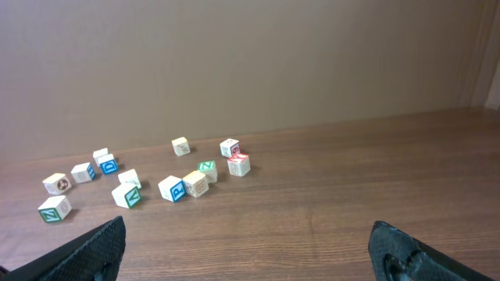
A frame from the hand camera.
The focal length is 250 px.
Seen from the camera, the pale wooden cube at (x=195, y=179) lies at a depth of 16.8 inches.
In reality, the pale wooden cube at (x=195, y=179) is 1.5 inches wide.
